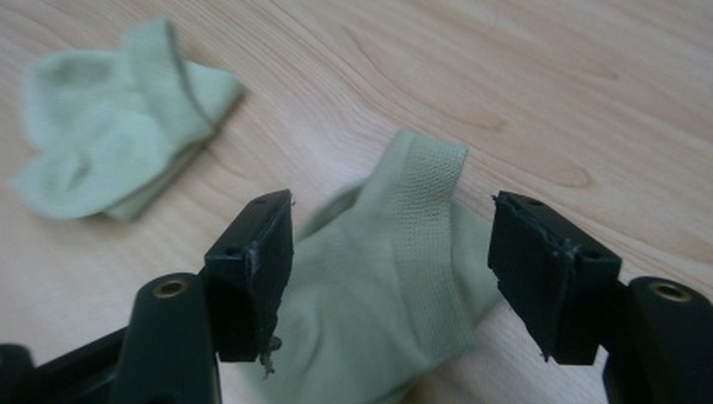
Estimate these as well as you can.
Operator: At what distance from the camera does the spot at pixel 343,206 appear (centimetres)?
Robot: 14.4 cm
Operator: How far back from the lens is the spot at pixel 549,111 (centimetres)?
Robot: 16.3 cm
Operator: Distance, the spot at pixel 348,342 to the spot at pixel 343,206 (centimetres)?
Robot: 5.6 cm
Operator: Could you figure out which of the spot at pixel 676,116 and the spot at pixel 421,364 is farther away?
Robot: The spot at pixel 676,116
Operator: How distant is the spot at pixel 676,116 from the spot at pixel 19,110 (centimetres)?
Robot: 30.3 cm
